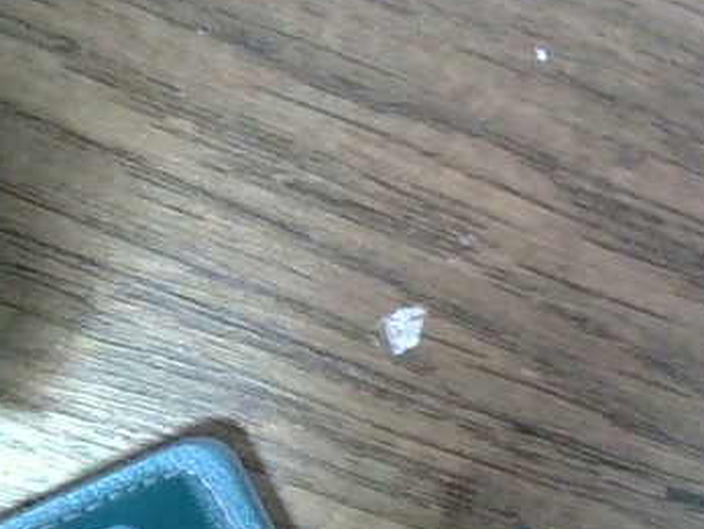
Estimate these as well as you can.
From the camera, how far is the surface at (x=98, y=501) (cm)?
9.9 cm, roughly.
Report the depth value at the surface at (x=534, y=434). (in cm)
It's 9.5 cm away.
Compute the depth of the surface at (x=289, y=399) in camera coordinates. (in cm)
Estimated at 9.9 cm.
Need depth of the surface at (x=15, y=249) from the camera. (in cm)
Depth: 10.1 cm.
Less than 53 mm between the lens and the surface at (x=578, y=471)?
No
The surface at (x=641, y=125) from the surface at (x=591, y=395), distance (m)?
0.033 m or so.
